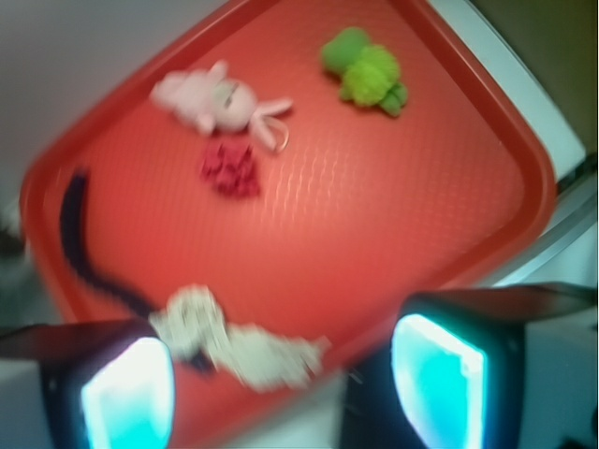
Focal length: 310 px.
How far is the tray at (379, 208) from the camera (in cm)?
26.4
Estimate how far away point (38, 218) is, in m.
0.290
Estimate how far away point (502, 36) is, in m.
0.238
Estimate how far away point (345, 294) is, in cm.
24.5
